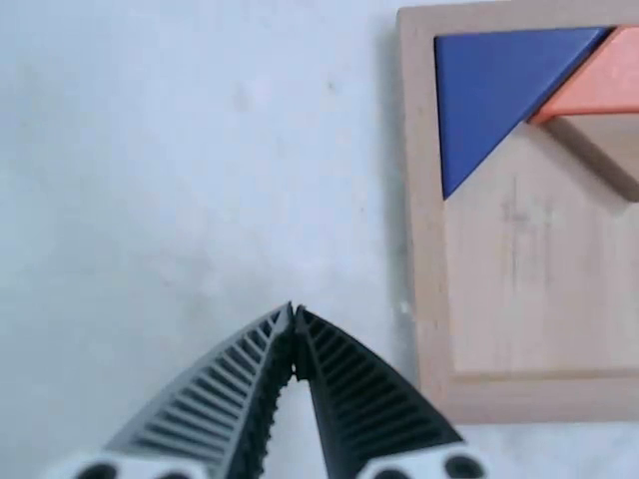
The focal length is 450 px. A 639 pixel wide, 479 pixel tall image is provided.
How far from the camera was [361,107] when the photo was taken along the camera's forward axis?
13.7 cm

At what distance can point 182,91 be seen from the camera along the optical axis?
0.14 m

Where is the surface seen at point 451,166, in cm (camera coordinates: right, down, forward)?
(4.0, -1.9, 12.6)

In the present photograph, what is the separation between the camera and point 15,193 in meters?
0.14

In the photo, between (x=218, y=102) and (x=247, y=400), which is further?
(x=218, y=102)

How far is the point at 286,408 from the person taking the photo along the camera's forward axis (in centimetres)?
13.7

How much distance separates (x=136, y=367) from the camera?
14.5 centimetres

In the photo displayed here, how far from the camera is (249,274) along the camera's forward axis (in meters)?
0.14

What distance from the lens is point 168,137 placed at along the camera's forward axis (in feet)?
0.46

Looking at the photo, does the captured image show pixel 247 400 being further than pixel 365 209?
No

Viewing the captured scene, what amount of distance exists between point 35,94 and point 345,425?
0.431ft

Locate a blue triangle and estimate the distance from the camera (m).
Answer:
(490, 91), 0.125 m

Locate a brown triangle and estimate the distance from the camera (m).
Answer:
(605, 150), 0.125 m

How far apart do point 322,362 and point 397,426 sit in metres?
0.02

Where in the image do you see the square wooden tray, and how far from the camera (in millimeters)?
(424, 250), 128 millimeters

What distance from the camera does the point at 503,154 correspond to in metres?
0.13

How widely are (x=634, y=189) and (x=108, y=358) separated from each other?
0.538 feet

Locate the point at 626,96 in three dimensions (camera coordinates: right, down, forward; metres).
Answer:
(0.087, -0.038, 0.124)

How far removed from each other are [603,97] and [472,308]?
68mm
